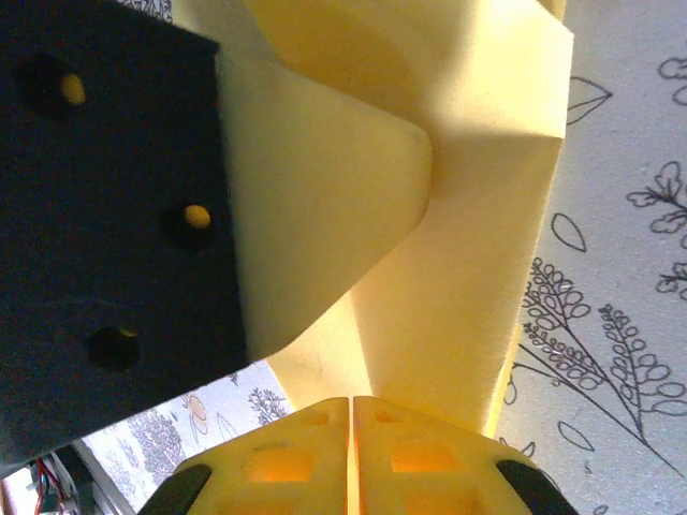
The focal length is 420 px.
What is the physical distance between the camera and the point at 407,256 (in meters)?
0.08

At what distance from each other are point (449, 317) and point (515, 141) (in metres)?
0.03

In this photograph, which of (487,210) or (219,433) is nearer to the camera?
(487,210)

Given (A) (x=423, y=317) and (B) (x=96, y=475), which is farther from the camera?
(B) (x=96, y=475)

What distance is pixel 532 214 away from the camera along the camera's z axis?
6.8 centimetres

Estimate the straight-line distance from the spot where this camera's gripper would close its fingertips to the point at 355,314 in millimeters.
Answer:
23

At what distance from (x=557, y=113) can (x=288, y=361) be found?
0.291 ft

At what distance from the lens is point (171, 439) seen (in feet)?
0.62

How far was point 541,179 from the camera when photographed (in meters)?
0.07

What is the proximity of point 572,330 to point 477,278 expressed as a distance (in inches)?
0.69

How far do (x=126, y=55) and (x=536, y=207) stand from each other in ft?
0.19

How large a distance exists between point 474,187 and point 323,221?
0.03 m

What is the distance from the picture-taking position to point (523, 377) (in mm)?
77

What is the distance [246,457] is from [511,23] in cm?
7.7

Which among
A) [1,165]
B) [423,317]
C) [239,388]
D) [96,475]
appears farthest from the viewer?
[96,475]

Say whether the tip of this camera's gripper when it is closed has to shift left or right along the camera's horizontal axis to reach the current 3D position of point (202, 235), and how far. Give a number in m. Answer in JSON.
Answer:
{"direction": "left", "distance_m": 0.016}

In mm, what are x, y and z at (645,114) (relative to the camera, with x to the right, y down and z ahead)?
(40, -19, 56)

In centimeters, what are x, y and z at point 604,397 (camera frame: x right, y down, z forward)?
(4.3, 2.3, 6.9)

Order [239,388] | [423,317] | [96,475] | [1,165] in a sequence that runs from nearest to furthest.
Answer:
1. [1,165]
2. [423,317]
3. [239,388]
4. [96,475]

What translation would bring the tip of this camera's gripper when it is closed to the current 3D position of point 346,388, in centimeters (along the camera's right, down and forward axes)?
(-0.1, -0.2, 1.2)

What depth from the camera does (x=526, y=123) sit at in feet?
0.21

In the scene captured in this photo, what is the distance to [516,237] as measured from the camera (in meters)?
0.07

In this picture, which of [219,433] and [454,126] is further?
[219,433]

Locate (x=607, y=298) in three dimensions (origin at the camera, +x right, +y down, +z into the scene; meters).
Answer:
(0.041, 0.006, 0.065)

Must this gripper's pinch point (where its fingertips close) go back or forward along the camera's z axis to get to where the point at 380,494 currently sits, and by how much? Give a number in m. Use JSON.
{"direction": "back", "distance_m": 0.037}

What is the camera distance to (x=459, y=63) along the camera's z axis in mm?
66

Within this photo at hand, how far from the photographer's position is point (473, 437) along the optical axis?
7.0 centimetres
